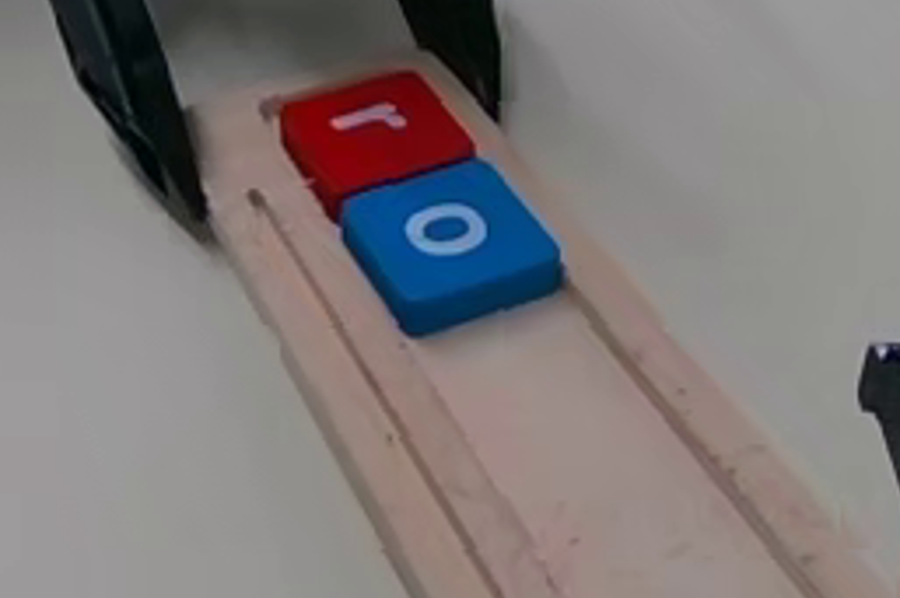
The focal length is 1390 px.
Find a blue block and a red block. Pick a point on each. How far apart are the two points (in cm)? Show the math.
Blue block: pixel (446, 243), depth ≈ 24.6 cm
Red block: pixel (376, 131), depth ≈ 27.0 cm
Difference in the image plane ≈ 2.5 cm
Depth difference = 27.0 - 24.6 = 2.4 cm
Total distance = √(difference in the image plane² + depth difference²) = √(2.5² + 2.4²) = 3.5 cm
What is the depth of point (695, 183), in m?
0.264
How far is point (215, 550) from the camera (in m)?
0.222
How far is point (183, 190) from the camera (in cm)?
26.8
